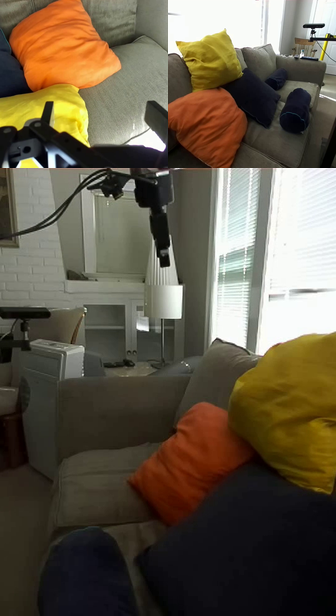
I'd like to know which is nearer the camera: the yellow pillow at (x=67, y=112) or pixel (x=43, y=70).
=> The yellow pillow at (x=67, y=112)
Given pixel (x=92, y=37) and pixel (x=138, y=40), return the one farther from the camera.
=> Pixel (x=138, y=40)
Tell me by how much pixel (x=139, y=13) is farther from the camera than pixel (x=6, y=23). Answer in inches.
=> About 10.4 in
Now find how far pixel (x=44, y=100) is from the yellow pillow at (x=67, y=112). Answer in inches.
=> About 3.3 in
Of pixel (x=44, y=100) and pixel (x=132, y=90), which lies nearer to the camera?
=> Pixel (x=44, y=100)
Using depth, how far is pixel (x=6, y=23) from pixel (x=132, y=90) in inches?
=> About 24.1 in
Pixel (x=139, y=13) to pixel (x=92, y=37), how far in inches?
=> About 16.7 in
